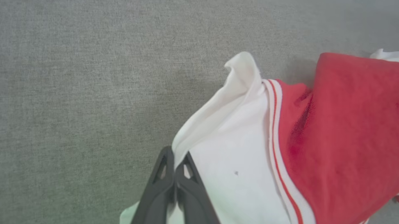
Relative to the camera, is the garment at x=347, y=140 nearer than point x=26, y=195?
No.
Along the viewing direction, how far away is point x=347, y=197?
Roughly 15.4 cm.
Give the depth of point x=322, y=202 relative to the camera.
Roughly 14.7 cm.
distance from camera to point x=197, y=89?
Roughly 19.8 cm.
